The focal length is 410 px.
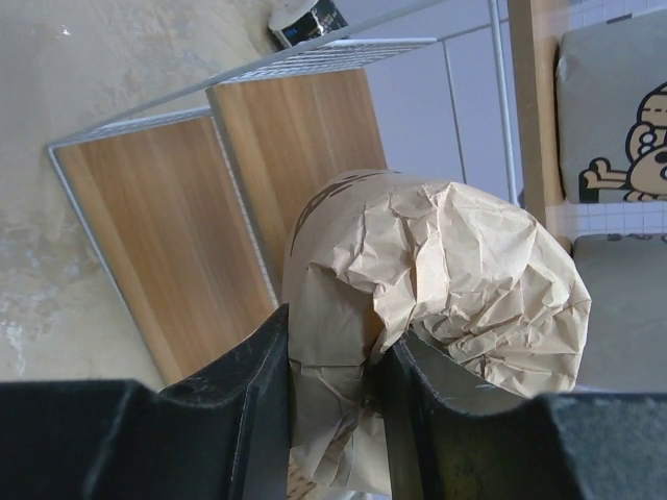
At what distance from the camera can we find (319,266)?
0.109 meters

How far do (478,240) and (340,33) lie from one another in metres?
0.144

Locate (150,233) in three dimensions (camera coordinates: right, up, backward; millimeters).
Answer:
(-212, 25, -452)

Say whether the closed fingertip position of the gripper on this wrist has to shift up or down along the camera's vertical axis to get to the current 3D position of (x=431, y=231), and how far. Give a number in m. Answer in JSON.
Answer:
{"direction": "up", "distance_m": 0.024}

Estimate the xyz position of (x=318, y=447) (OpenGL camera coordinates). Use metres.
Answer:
(-0.007, -0.055, -0.118)

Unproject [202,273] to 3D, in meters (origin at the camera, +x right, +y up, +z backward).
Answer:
(-0.173, -0.021, -0.508)

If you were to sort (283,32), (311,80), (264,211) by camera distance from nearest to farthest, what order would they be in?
(264,211) → (311,80) → (283,32)

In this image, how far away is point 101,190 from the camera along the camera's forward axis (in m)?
0.409

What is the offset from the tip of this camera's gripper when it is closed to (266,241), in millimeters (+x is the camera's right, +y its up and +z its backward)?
(-48, 28, -121)

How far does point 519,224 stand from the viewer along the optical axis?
0.117m

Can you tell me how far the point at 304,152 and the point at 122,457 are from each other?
0.288 metres

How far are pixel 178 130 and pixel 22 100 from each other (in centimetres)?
15.1

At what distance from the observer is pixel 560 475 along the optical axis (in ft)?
0.100

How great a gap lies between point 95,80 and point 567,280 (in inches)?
18.66

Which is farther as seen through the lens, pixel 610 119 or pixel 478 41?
pixel 478 41

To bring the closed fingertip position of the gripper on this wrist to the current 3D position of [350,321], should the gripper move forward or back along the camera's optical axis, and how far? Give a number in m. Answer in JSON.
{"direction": "back", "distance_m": 0.039}

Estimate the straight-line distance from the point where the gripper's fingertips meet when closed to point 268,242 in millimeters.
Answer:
135

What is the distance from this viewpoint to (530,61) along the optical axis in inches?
6.29

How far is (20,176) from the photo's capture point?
14.34 inches

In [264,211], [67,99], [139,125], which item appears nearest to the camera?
[264,211]

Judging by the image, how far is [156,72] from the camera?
471 millimetres

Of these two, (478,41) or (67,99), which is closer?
(67,99)

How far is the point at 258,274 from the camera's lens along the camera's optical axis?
23.12 inches

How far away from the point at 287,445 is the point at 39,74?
43.7cm

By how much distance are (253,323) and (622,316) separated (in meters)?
0.445

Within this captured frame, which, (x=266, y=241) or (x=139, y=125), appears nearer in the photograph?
(x=266, y=241)

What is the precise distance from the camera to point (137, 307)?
439 mm
